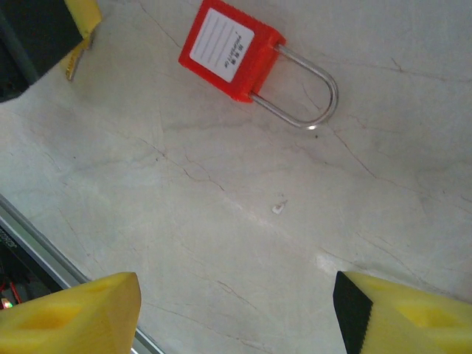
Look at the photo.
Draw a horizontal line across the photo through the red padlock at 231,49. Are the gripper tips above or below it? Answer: below
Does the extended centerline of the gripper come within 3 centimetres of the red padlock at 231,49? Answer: no
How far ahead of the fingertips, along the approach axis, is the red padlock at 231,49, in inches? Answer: 3.7
